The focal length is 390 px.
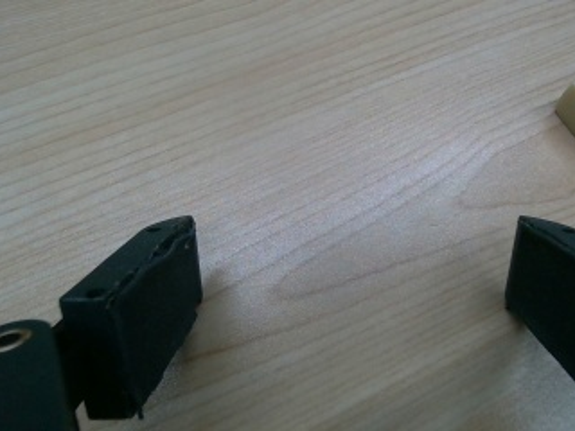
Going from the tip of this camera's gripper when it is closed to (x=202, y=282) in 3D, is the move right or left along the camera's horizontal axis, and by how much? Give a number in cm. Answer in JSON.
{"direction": "left", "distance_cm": 4.1}

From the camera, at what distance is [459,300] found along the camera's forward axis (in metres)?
0.099

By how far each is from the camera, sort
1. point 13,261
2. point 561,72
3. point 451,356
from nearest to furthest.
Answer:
point 451,356 → point 13,261 → point 561,72

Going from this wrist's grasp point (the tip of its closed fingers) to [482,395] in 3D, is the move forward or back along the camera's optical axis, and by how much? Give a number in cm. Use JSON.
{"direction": "back", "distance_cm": 2.4}

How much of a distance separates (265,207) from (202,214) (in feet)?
0.060

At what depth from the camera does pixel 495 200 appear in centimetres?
11.2

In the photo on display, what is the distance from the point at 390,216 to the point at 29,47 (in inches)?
5.89

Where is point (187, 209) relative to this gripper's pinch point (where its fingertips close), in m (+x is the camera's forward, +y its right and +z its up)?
(0.005, -0.047, 0.009)

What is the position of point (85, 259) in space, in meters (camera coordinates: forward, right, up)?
(0.112, -0.056, -0.012)

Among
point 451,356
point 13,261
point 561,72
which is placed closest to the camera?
point 451,356

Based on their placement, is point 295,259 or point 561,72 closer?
point 295,259

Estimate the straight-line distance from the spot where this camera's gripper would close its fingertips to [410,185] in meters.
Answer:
0.026

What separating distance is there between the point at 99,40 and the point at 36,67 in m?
0.024

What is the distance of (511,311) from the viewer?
97 millimetres

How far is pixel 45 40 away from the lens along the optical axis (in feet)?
0.513

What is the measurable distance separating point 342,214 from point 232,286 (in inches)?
1.45

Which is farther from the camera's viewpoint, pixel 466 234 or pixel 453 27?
pixel 453 27

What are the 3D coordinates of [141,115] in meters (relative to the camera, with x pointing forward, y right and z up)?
(0.136, -0.049, 0.034)

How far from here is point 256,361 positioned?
96mm

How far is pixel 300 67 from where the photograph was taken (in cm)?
14.2

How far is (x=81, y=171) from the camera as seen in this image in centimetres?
12.6

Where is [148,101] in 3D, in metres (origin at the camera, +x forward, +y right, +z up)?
(0.139, -0.048, 0.040)

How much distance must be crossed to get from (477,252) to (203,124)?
9.4 cm

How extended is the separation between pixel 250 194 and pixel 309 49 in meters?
0.066

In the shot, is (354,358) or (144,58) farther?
(144,58)

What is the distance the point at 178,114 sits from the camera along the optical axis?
5.31 inches

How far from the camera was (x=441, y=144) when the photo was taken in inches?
4.83
